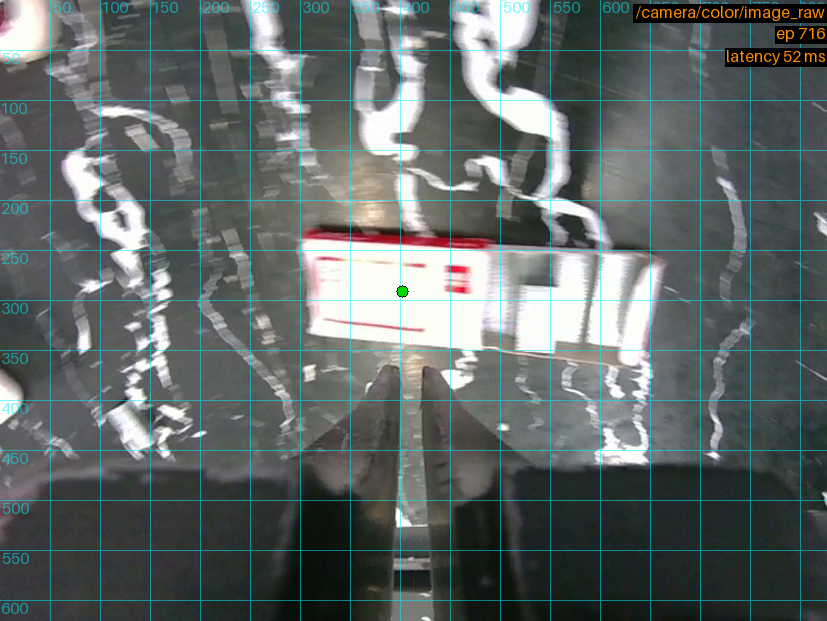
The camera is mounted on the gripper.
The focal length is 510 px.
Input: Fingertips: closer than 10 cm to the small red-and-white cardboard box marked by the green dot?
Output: Yes.
